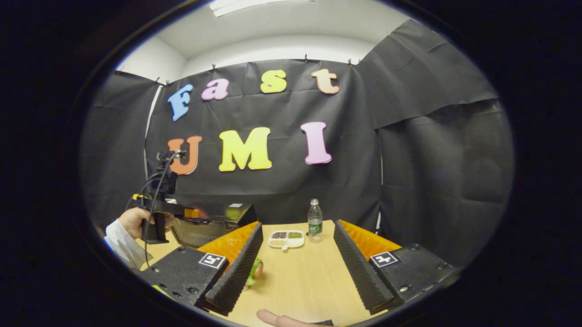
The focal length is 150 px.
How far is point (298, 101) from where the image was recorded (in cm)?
89.7

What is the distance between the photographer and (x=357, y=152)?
88.4 cm

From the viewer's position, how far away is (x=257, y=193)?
891mm

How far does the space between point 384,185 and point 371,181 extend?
99mm

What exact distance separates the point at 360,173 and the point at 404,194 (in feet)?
1.100

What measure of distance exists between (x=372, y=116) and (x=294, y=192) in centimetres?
80.0

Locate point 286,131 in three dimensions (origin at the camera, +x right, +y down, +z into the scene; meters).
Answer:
(-0.034, -0.254, 0.905)

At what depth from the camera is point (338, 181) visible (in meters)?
0.895

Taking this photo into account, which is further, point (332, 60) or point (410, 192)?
point (332, 60)

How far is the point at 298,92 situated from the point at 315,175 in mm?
652

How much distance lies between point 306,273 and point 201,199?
83.7 centimetres

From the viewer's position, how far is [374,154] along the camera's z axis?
872mm

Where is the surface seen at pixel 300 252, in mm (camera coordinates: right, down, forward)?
(33, 395, 497)

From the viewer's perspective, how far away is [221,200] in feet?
2.874

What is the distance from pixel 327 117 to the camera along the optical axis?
2.904ft

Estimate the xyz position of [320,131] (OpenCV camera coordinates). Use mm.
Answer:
(181, -254, 891)

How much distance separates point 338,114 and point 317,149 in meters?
0.309

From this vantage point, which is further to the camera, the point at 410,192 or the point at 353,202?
the point at 353,202

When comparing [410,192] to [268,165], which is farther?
[268,165]

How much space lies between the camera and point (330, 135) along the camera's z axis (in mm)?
882

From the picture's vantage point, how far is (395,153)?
27.83 inches
